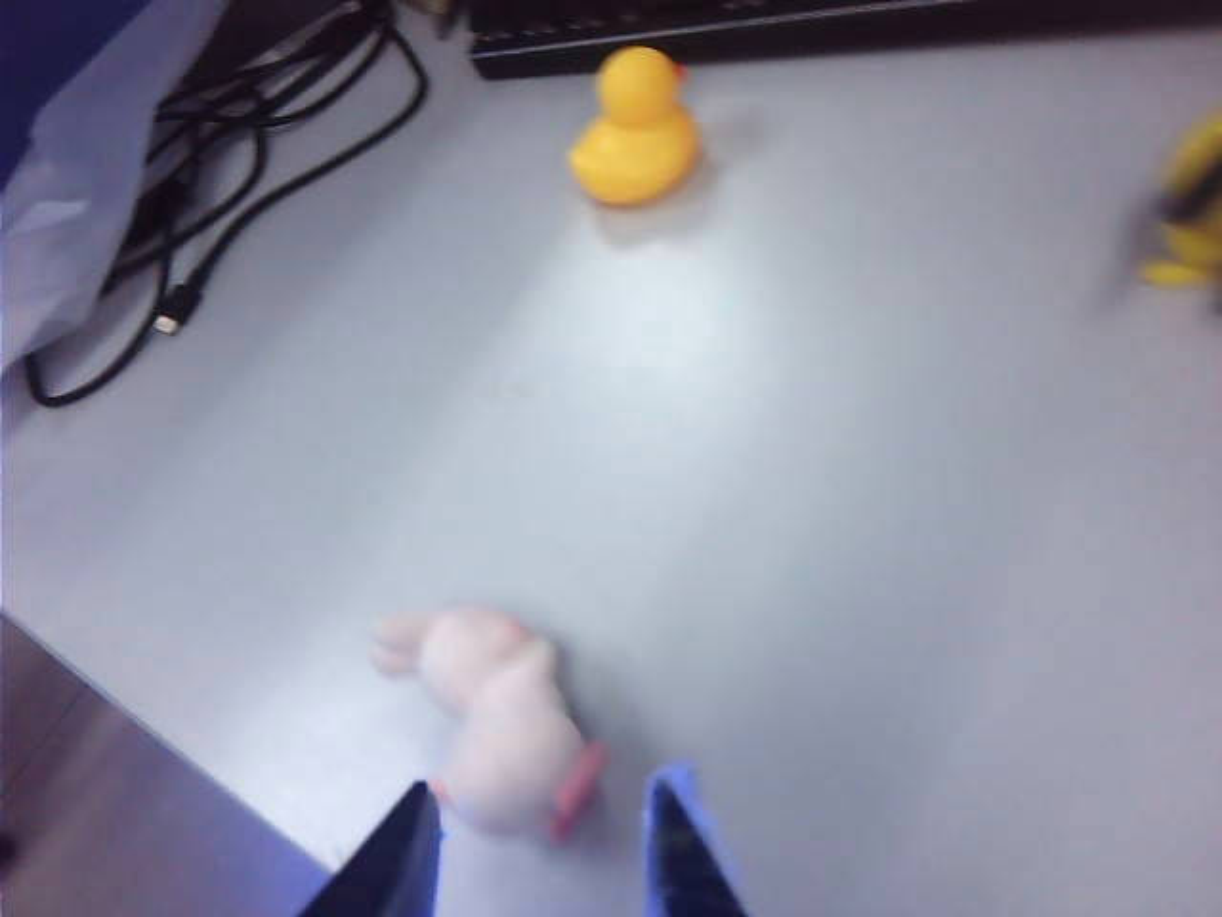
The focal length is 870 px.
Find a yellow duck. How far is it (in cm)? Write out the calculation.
Pixel: (638, 148)
Edge pixels: (603, 116), (698, 150)
Size in pixels = √((698 − 603)² + (150 − 116)²) = 101 px
Real size ≈ 3.7 cm
Distance from the camera = focal length × real size / size in pixels = 870 × 3.7 / 101 = 31.9 cm
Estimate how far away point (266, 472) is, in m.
0.318
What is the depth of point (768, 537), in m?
0.238
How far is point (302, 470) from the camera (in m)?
0.313
